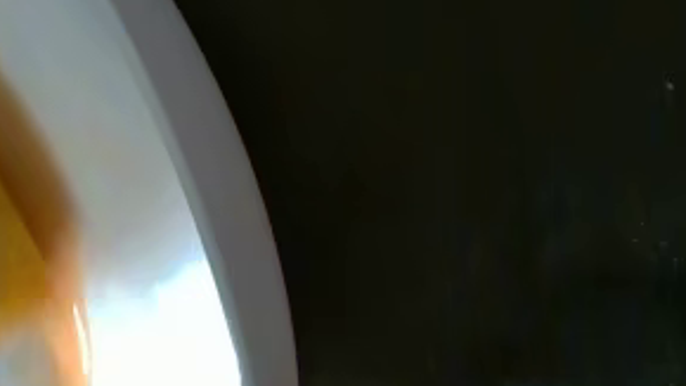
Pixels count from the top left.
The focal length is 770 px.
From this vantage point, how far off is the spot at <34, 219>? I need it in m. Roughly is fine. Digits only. 0.13
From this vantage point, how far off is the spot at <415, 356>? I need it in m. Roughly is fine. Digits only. 0.10
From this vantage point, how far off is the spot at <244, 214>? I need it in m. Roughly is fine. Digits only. 0.10
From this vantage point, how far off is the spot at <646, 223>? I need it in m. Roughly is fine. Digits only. 0.08
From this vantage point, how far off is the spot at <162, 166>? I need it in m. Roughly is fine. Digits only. 0.11
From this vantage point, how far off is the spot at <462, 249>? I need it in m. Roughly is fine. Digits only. 0.09
